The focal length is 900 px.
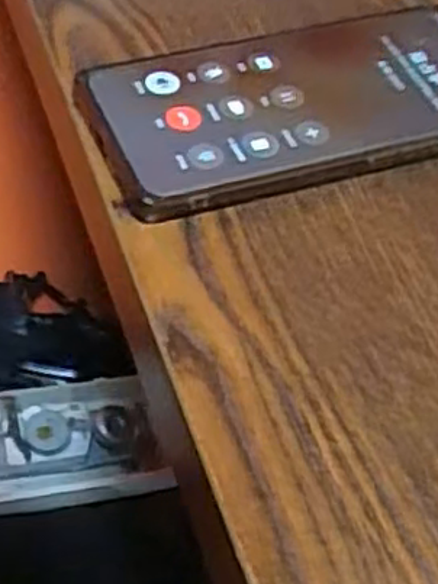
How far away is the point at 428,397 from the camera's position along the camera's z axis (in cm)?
27.0

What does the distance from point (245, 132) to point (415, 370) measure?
102 millimetres

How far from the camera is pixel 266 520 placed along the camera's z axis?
240 mm

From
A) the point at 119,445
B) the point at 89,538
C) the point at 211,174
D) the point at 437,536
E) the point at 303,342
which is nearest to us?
the point at 437,536

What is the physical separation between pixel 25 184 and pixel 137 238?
1.960 ft

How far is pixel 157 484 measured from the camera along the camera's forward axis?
735mm

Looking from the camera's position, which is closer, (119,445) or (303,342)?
(303,342)

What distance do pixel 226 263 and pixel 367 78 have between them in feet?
0.318

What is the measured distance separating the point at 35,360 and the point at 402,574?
60.6 centimetres

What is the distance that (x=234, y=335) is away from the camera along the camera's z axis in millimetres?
277

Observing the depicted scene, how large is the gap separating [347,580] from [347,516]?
18mm

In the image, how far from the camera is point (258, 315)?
0.926 feet

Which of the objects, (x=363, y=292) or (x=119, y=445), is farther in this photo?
(x=119, y=445)

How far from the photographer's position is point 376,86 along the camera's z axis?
33.9cm

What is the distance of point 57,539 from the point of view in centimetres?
53.9

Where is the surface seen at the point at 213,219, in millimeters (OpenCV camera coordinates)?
(-2, -24, 305)

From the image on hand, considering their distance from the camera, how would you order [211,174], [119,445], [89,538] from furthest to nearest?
[119,445], [89,538], [211,174]

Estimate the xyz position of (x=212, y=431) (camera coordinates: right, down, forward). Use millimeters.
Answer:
(-2, 41, 258)

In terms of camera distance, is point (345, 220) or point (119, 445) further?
point (119, 445)

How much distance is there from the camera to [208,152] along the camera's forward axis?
0.309m

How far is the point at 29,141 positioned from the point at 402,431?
0.637 metres

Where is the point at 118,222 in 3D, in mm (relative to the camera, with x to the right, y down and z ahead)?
(-34, -23, 306)

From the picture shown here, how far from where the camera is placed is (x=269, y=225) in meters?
0.307
